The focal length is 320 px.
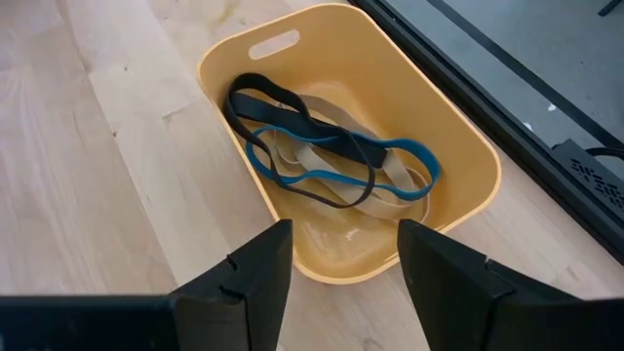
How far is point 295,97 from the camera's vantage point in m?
0.272

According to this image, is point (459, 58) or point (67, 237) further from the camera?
point (459, 58)

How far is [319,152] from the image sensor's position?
0.902 ft

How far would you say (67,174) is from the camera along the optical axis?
0.917ft

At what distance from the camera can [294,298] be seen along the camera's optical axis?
233mm

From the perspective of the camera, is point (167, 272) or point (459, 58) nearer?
point (167, 272)

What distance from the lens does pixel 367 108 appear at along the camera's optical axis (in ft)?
0.973

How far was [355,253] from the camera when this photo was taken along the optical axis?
245 mm

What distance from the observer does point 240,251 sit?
80 millimetres

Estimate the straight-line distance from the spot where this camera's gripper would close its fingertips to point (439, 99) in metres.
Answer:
0.151

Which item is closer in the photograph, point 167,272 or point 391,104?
point 167,272

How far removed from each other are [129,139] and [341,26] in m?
0.220

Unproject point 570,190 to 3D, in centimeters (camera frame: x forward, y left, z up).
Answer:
(25.2, -20.7, -1.0)

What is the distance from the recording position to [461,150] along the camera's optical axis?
217 mm

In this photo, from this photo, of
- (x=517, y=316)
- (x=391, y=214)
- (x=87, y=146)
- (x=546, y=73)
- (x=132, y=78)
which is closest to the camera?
(x=517, y=316)

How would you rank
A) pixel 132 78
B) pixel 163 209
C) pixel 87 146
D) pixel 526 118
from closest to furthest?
pixel 163 209, pixel 87 146, pixel 132 78, pixel 526 118

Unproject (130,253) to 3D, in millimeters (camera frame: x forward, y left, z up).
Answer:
(248, 145, -60)

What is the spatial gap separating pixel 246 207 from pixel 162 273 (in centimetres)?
8.1

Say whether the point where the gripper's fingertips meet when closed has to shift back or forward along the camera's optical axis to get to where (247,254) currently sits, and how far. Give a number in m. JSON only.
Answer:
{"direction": "back", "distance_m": 0.032}

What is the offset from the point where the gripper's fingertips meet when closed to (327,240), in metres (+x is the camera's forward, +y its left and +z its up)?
(0.141, 0.000, -0.031)

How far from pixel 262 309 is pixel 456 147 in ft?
0.634

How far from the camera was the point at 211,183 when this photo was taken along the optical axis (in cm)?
27.5

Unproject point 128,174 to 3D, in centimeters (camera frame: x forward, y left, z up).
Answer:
(27.9, 16.5, 0.4)

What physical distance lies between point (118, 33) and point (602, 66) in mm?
1946

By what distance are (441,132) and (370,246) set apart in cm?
10.0

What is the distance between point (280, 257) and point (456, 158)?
0.592 ft

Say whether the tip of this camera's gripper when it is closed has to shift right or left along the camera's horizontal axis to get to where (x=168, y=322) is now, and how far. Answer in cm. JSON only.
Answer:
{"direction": "left", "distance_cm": 2.7}
